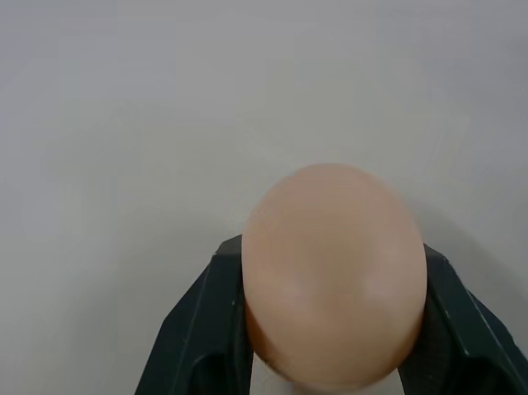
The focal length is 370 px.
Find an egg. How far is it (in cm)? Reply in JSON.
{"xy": [334, 253], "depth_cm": 6.5}
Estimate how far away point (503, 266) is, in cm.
11.2
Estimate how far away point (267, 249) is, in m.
0.068
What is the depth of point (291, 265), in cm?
6.5
